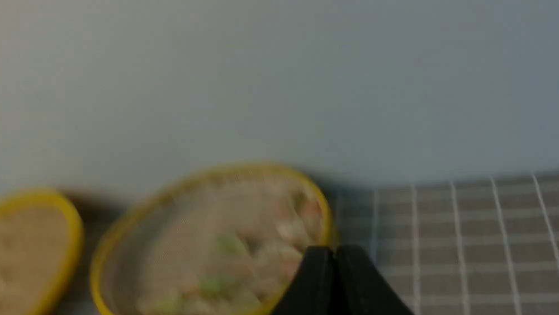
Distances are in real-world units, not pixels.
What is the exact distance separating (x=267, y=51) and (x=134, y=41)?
139mm

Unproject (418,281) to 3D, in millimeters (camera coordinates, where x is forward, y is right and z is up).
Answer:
(522, 145, -129)

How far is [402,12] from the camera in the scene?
483mm

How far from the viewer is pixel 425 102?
0.552 meters

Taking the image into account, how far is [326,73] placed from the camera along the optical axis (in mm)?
540

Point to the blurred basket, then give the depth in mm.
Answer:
(117,244), 596 mm

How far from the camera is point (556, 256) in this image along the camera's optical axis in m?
0.511

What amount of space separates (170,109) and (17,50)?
17.1 centimetres

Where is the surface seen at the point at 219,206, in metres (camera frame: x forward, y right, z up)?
(0.630, -0.073, -0.061)

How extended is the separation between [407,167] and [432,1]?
8.77 inches

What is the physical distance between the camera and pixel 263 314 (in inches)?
17.86

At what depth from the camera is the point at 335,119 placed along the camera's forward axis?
0.584 metres

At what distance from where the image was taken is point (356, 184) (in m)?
0.654

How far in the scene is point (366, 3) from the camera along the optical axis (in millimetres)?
482

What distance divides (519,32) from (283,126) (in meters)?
0.271
